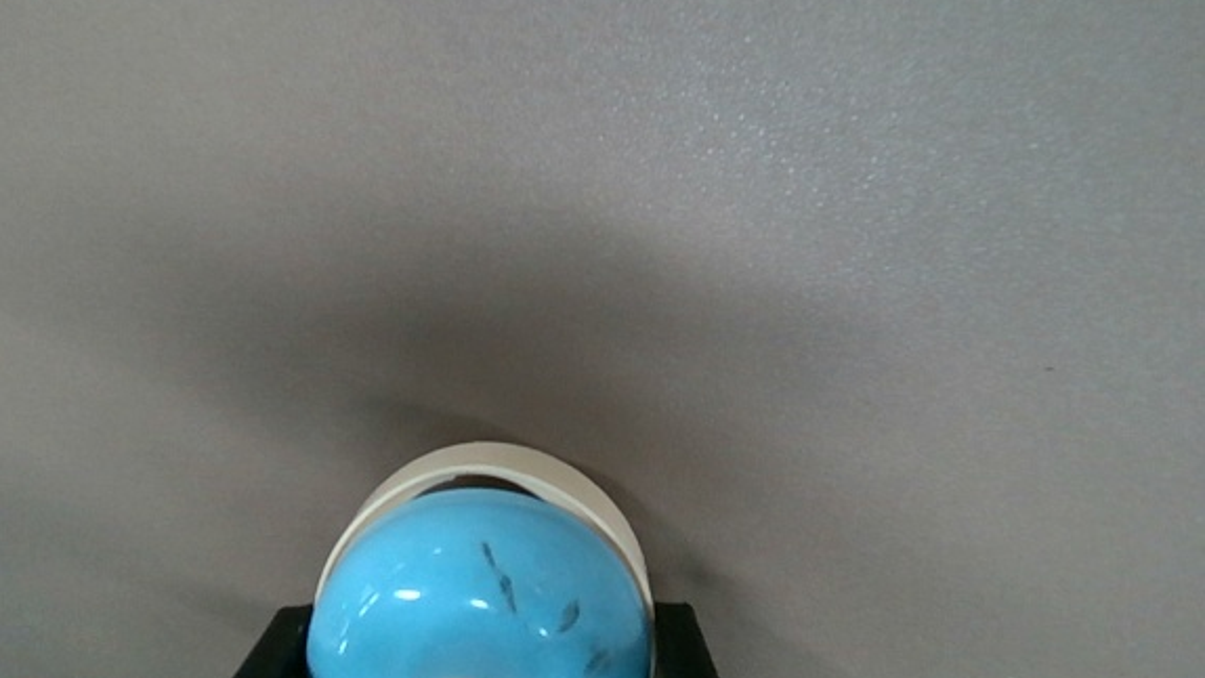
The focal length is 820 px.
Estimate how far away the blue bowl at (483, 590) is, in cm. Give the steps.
Actual span ~ 5.3 cm
Edge pixels: (309, 663), (649, 663)
Apparent span = 649 - 309 = 340 px
Depth = focal length * actual span / apparent span = 820 * 5.3 / 340 = 12.8 cm
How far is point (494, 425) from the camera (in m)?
0.161
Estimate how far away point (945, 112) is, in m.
0.142
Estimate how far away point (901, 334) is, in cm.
14.9
